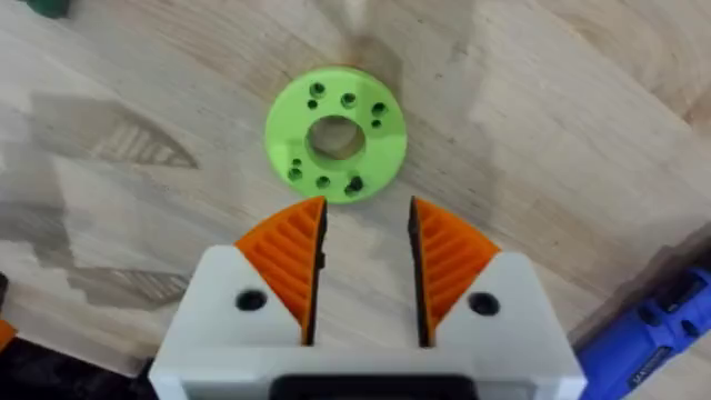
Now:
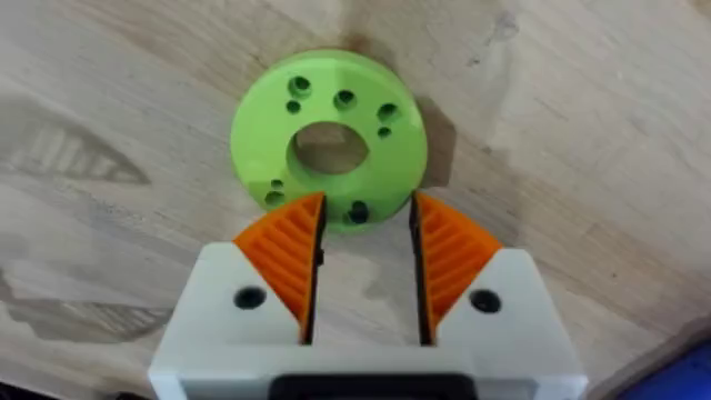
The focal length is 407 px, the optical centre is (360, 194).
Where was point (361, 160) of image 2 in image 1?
[359, 144]
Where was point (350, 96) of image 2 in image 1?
[353, 97]
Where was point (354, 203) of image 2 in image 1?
[354, 178]
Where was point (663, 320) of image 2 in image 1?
[600, 283]
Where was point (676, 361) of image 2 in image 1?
[614, 321]
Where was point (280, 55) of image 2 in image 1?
[302, 70]
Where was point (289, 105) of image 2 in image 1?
[309, 103]
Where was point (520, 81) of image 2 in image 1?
[472, 89]
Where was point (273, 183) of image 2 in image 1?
[294, 162]
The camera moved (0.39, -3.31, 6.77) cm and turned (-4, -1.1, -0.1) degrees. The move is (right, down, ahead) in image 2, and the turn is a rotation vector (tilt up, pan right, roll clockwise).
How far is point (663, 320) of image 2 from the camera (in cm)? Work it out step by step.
Match in image 1: (600, 283)
Lens distortion: small
Without the rotation = (600, 283) rotated by (4, 1.1, 0.1) degrees = (607, 255)
Parallax in y = 255 − 320 = -65 px
Pixels from centre = 255 − 194 = 61 px
Depth = (focal length × move down − pixels from centre × move ahead) / parallax = (407 × (-3.31) − 61 × 6.77) / (-65) = (-1347.17 − 412.97) / (-65) = -1760.14 / (-65) = 27.1 cm
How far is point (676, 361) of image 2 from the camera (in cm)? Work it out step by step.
Match in image 1: (614, 321)
Lens distortion: small
Without the rotation = (614, 321) rotated by (4, 1.1, 0.1) degrees = (620, 292)
Parallax in y = 292 − 361 = -69 px
Pixels from centre = 292 − 194 = 98 px
Depth = (focal length × move down − pixels from centre × move ahead) / parallax = (407 × (-3.31) − 98 × 6.77) / (-69) = (-1347.17 − 663.46) / (-69) = -2010.63 / (-69) = 29.1 cm
